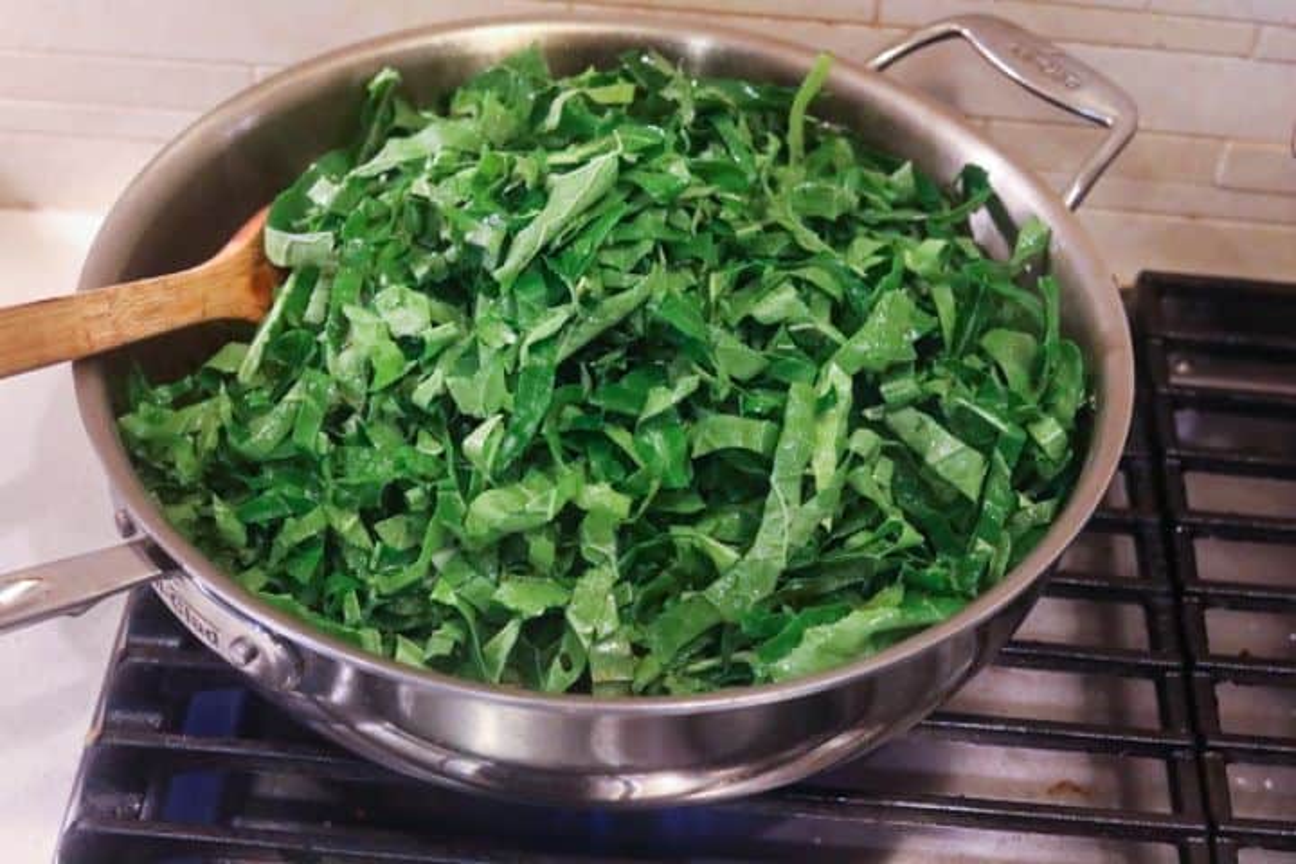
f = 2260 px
how long is the chopped collard greens at <625, 389> actually, not in the image
Use cm.
Around 29.9 cm
